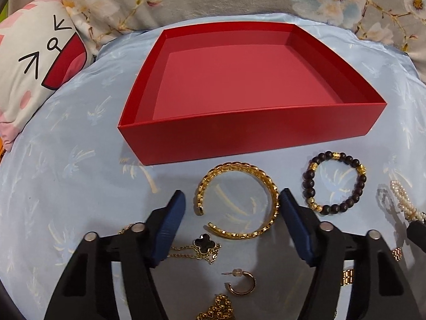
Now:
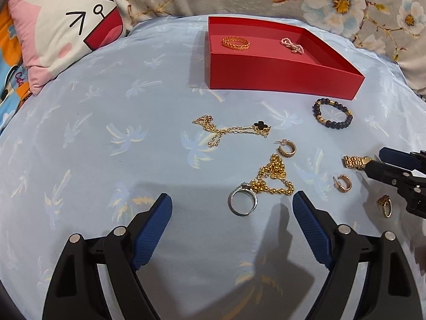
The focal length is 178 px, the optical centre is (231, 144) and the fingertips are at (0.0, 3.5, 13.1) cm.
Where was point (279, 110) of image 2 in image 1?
[243, 202]
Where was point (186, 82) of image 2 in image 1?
[119, 152]
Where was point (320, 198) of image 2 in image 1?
out of view
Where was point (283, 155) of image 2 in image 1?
[233, 295]
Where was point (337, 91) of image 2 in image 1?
[346, 130]
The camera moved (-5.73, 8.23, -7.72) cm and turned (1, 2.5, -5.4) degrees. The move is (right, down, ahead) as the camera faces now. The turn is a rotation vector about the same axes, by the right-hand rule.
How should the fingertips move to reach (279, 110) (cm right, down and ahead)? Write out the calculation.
Match in image 1: (243, 202)
Lens distortion: small
Without the rotation = (243, 202) rotated by (-1, -2.5, 5.4) degrees = (230, 206)
Shift in y = 206 − 110 = 96 px
Pixels from centre = 206 − 144 = 62 px
Depth = (focal length × move down − pixels from centre × move ahead) ÷ shift = (178 × 8.23 − 62 × (-7.72)) ÷ 96 = (1464.94 − (-478.64)) ÷ 96 = 1943.58 ÷ 96 = 20.2 cm
Right of the camera ≈ 5.7 cm
Down from the camera ≈ -4.0 cm
From the fingertips = (right, down, depth) − fingertips = (5.7, -4.0, 20.2) − (0.0, 3.5, 13.1) = (5.7, -7.5, 7.1) cm
Would the fingertips close on that exact spot? no
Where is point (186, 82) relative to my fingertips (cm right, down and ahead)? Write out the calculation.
Match in image 1: (119, 152)
Lens distortion: too large to triangulate
Depth ≈ 22.1 cm
Right of the camera ≈ -5.9 cm
Down from the camera ≈ -8.3 cm
From the fingertips = (right, down, depth) − fingertips = (-5.9, -8.3, 22.1) − (0.0, 3.5, 13.1) = (-5.9, -11.8, 9.0) cm
Would the fingertips close on that exact spot? no
